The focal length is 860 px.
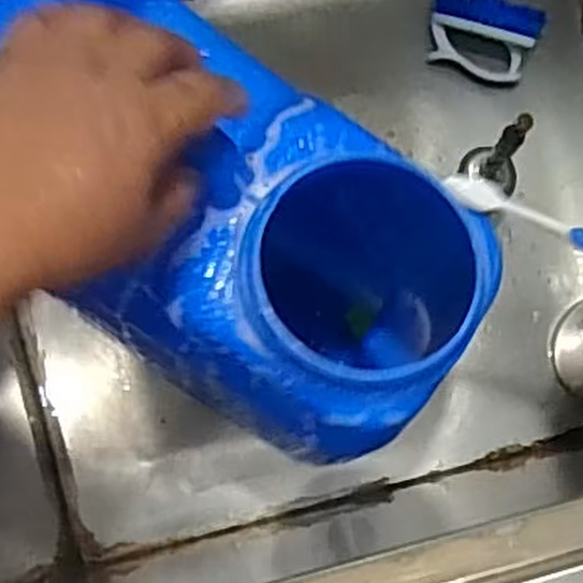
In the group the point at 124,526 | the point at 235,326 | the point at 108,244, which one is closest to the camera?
the point at 108,244

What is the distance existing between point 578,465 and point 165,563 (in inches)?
16.73

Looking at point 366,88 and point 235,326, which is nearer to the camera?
point 235,326

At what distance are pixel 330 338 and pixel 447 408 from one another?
0.14 meters

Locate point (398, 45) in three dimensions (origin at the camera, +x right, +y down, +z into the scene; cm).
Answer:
(11.1, -24.2, 89.8)

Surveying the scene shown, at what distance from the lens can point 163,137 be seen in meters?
0.36

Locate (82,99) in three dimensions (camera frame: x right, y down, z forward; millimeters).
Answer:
(-77, -70, 353)

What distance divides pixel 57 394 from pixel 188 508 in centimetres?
16.4

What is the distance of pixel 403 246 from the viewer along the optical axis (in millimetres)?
719

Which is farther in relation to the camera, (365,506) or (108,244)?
(365,506)

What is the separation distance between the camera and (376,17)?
895 mm

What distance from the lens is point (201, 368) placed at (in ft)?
1.57

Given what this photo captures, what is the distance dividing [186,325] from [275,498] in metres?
0.42

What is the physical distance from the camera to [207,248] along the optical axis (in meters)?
0.45

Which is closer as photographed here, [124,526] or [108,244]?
[108,244]

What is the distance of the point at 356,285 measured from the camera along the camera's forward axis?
2.580 feet

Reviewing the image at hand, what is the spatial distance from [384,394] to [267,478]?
431 millimetres

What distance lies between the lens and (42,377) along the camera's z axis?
0.85 meters

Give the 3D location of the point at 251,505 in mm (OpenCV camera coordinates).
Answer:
(-39, 209, 832)

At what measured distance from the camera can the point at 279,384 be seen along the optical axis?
44.5cm

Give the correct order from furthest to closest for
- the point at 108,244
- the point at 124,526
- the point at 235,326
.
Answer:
the point at 124,526 > the point at 235,326 > the point at 108,244

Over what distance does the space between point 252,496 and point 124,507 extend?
0.12 metres

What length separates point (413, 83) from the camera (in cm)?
90.1
